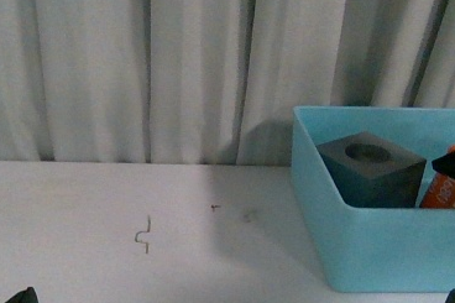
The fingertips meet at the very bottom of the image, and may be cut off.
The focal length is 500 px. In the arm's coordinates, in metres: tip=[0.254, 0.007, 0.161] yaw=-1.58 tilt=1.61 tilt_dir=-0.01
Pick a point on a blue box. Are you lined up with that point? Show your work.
Blue box: pixel (371, 249)
Spot straight below the gripper: below the picture
Error right in the picture: about 0.166 m
Error up in the picture: about 0.288 m
Picture right, in the arm's axes = (cos(yaw), sin(yaw)) = (cos(-1.58), sin(-1.58)) = (-0.009, -1.000)
Picture up, in the arm's axes = (-sin(yaw), cos(yaw)) = (1.000, -0.009)
Move = error right * picture right + error up * picture up = 0.166 * (-0.009, -1.000) + 0.288 * (1.000, -0.009) = (0.287, -0.169) m
Goal = tip + move = (0.254, 0.007) + (0.287, -0.169) = (0.541, -0.162) m
Length of the move = sqrt(0.287^2 + (-0.169)^2) = 0.333 m
Lined up (within 0.02 m)? 0.333 >= 0.02, so no
